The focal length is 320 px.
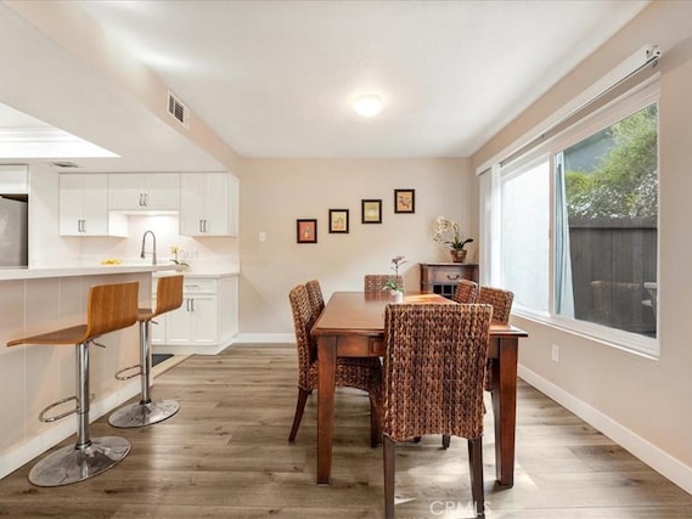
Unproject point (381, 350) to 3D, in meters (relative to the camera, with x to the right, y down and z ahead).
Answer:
(0.17, 0.43, 1.51)

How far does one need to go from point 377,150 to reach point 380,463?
11.0 feet

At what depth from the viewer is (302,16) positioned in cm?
180

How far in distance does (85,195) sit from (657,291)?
5432 mm

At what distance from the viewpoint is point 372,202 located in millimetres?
4278

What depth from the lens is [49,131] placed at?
10.8 ft

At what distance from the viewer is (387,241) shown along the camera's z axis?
4.29 m

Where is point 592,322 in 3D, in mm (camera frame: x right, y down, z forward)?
(1739, 447, 2249)

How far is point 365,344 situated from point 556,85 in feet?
8.20

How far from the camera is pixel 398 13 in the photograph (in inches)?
70.0

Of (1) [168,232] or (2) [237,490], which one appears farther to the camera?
(1) [168,232]

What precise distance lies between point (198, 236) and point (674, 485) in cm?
458

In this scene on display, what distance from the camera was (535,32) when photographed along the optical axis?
192cm

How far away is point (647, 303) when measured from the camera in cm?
184

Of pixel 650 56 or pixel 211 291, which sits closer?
pixel 650 56

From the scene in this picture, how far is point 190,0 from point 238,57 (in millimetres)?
481

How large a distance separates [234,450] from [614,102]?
10.1 ft

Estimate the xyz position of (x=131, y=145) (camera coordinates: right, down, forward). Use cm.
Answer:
(-198, -106, 300)

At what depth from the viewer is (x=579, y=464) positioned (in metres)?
1.71

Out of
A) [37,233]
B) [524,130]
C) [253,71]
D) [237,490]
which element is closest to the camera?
[237,490]

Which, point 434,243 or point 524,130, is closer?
point 524,130

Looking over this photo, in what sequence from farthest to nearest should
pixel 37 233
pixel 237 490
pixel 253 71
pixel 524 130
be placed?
pixel 37 233 > pixel 524 130 > pixel 253 71 > pixel 237 490

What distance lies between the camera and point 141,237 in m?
4.29
